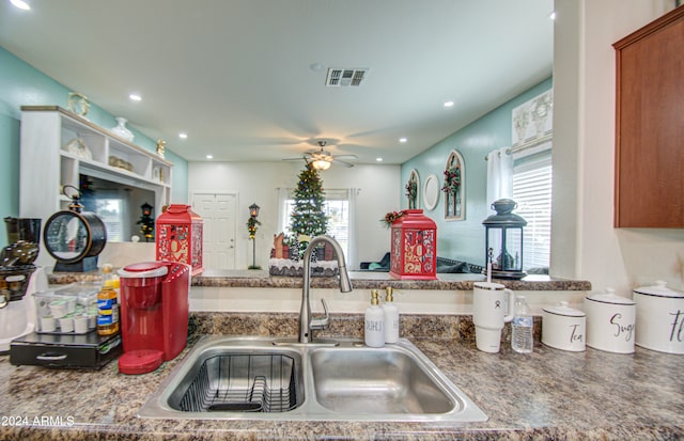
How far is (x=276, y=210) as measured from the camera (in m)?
6.38

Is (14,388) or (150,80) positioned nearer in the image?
(14,388)

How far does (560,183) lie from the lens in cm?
129

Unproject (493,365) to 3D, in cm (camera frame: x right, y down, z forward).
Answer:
(46, 44, 92)

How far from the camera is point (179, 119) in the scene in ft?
12.6

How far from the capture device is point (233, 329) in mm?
1120

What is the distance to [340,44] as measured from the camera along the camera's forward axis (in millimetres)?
2262

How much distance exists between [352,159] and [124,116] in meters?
3.65

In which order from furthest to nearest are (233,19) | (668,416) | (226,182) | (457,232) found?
(226,182) → (457,232) → (233,19) → (668,416)

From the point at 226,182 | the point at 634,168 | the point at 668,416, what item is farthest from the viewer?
the point at 226,182

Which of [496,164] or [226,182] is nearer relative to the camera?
[496,164]

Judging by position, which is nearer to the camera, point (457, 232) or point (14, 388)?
point (14, 388)

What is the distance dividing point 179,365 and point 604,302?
140 centimetres

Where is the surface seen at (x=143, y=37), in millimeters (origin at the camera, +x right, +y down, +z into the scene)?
(-1431, -1319, 2193)

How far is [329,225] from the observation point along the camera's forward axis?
6.34 meters

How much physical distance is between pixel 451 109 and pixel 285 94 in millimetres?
1841

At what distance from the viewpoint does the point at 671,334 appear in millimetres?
1024

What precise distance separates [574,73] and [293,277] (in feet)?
4.61

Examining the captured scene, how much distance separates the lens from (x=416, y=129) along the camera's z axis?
4.16 m

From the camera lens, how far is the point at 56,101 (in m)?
2.92

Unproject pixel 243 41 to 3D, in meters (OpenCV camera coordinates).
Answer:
(-0.73, -1.32, 2.23)

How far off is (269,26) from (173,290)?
6.29 ft

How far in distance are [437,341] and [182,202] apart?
6.11 meters
